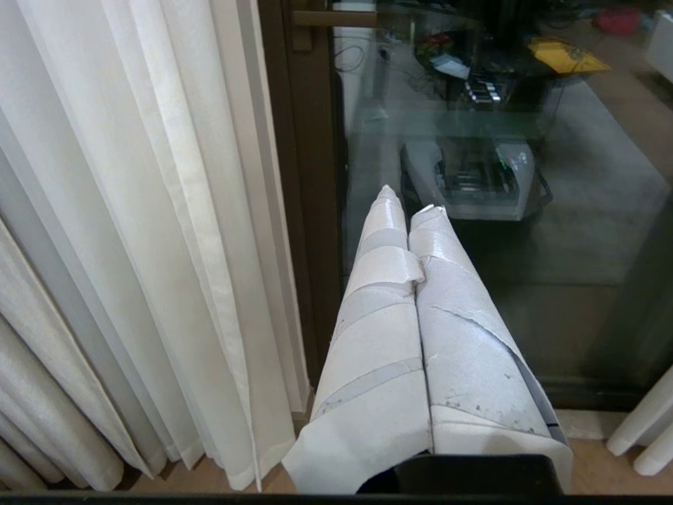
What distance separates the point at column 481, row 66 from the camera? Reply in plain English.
Seen from the camera, the point at column 481, row 66 lies at a depth of 27.4in.

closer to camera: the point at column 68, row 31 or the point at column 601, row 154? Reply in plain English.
The point at column 68, row 31 and the point at column 601, row 154 differ in depth, and the closer of them is the point at column 68, row 31.

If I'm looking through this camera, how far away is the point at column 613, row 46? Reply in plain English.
From where the picture was taken, the point at column 613, row 46 is about 25.9in away.

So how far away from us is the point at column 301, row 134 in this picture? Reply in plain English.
From the lens, the point at column 301, row 134 is about 30.4in away.

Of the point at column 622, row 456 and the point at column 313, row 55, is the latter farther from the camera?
nope

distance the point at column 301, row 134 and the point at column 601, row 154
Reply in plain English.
The distance separating the point at column 301, row 134 and the point at column 601, row 154 is roughly 20.8in.

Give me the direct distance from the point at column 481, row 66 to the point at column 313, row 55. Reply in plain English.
The point at column 313, row 55 lies at a distance from the point at column 481, row 66 of about 10.2in.

